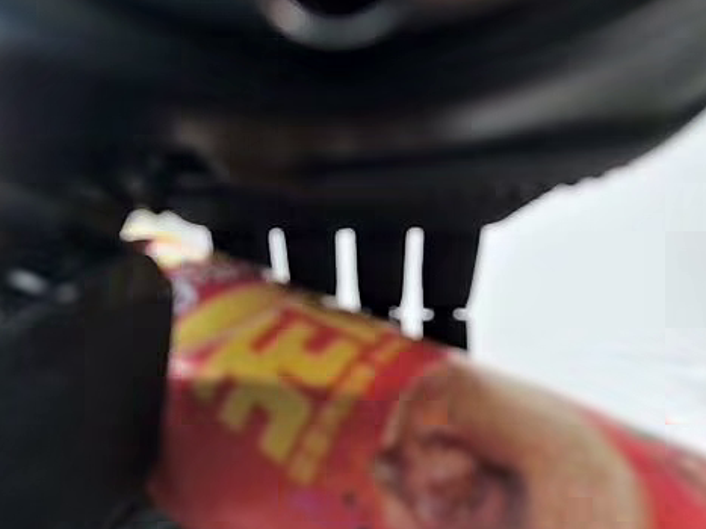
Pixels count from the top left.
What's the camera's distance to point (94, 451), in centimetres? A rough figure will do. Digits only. 6
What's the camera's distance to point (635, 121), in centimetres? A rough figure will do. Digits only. 6
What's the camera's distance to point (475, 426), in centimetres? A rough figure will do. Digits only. 7
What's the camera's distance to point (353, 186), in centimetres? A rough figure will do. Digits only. 6
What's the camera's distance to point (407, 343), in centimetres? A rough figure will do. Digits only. 9
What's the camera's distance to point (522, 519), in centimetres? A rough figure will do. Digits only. 6
